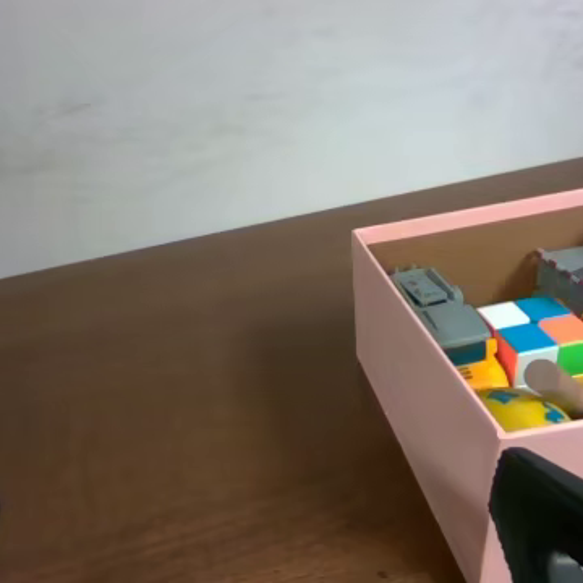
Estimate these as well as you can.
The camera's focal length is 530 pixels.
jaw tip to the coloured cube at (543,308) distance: 29.7 cm
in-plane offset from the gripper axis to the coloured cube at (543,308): right by 18.5 cm, then down by 8.0 cm
